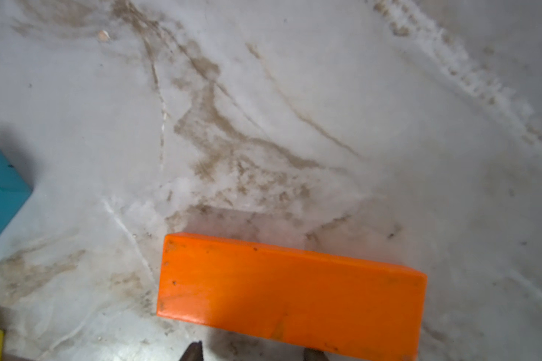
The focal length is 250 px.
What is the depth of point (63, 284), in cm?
11.3
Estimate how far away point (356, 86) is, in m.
0.094
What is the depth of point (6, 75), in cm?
11.7
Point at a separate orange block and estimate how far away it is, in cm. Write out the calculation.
Pixel: (337, 304)
Opposite edges: (160, 278), (420, 319)
Span in the image = sqrt((420 - 160)**2 + (319 - 278)**2) = 263 px
Physical span ~ 8.7 cm
Distance from the camera = focal length * physical span / span in the image = 250 * 8.7 / 263 = 8.3 cm
